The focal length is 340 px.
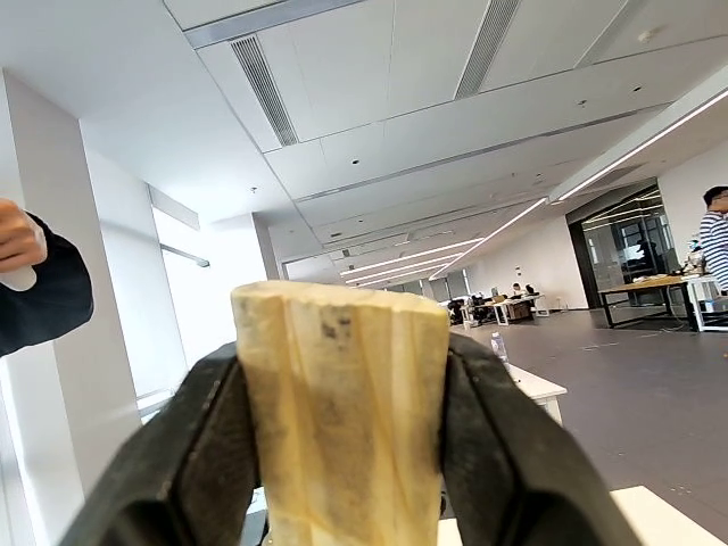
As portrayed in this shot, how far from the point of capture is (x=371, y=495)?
7.5 centimetres

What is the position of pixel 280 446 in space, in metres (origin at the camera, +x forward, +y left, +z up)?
(0.075, 0.017, -0.031)

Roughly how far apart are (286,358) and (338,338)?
0.01 m

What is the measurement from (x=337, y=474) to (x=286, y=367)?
0.085 ft

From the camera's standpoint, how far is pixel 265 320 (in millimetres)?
70

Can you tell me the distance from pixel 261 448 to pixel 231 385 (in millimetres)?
18

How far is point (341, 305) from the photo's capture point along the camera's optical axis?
0.222ft

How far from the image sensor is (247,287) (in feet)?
0.24

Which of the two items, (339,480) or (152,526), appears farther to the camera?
(339,480)

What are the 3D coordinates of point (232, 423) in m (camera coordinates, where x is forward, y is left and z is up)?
(0.067, 0.024, -0.023)

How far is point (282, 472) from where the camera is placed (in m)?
0.08

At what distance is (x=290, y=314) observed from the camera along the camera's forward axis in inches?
2.74

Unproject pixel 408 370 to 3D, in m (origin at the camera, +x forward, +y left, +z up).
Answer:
(0.068, -0.010, -0.013)

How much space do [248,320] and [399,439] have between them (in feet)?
0.13

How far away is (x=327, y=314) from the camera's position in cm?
6.8

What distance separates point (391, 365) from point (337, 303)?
0.054 feet

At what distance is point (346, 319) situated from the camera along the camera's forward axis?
68 millimetres

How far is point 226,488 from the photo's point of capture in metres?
0.06
